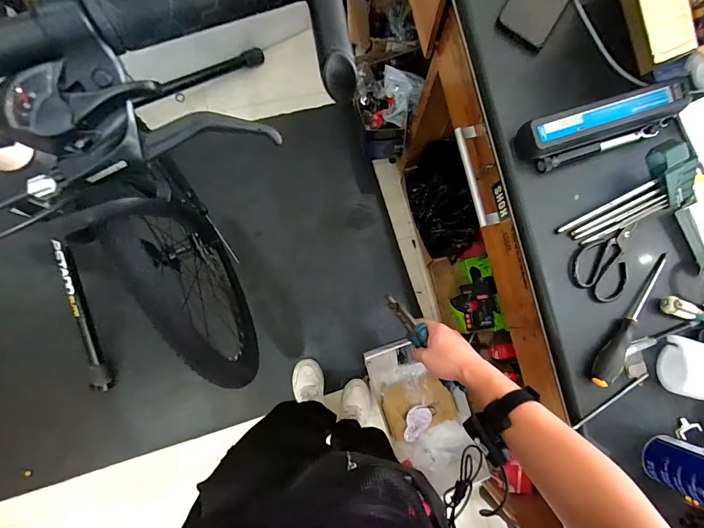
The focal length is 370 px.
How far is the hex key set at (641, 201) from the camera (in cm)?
53.1
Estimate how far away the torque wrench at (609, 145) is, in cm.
53.3
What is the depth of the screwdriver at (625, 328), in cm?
52.5
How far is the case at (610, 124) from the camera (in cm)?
53.4
